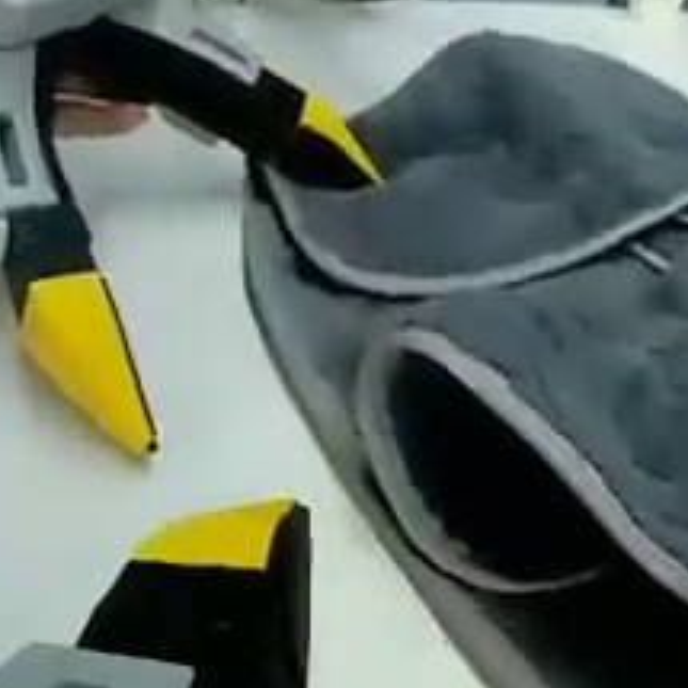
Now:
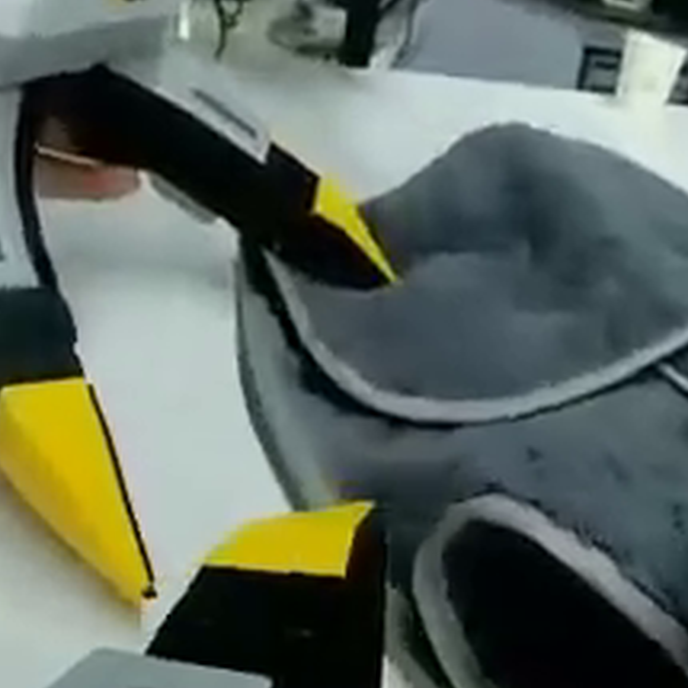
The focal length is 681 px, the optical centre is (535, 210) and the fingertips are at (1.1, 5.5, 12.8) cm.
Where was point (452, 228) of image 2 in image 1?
[432, 132]
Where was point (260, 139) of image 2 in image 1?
[251, 65]
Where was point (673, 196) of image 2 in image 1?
[660, 94]
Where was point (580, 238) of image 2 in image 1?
[550, 134]
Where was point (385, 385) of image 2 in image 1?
[365, 267]
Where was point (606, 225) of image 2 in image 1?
[578, 121]
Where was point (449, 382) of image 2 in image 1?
[423, 263]
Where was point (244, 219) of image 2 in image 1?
[245, 138]
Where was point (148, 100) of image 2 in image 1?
[149, 42]
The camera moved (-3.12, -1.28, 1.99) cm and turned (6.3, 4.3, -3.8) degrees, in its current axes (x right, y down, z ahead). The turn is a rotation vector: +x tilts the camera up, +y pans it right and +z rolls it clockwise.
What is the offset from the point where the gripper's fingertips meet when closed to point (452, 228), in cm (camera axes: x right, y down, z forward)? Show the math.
In image 1: (432, 132)
Lens distortion: small
Without the rotation = (432, 132) rotated by (-6.3, -4.3, 3.8) degrees = (383, 198)
Shift in x = 383 - 452 = -69 px
Pixels from centre = 383 - 535 = -152 px
Depth = (focal length × move right - pixels from centre × move ahead) / shift = (681 × (-3.12) - (-152) × 1.99) / (-69) = (-2124.72 - (-302.48)) / (-69) = -1822.24 / (-69) = 26.4 cm
Right of the camera = (x - centre x) × depth / focal length = (452 - 535) × 26.4 / 681 = -3.2 cm
Down from the camera = (y - centre y) × depth / focal length = (228 - 210) × 26.4 / 681 = 0.7 cm
From the fingertips = (right, down, depth) - fingertips = (-3.2, 0.7, 26.4) - (1.1, 5.5, 12.8) = (-4.3, -4.8, 13.6) cm
Would the fingertips close on that exact spot? no
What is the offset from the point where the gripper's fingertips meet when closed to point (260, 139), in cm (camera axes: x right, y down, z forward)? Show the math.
In image 1: (251, 65)
Lens distortion: too large to triangulate
Depth ≈ 22.4 cm
Right of the camera ≈ -9.6 cm
Down from the camera ≈ -2.5 cm
From the fingertips = (right, down, depth) - fingertips = (-9.6, -2.5, 22.4) - (1.1, 5.5, 12.8) = (-10.7, -8.0, 9.6) cm
Would the fingertips close on that exact spot? no
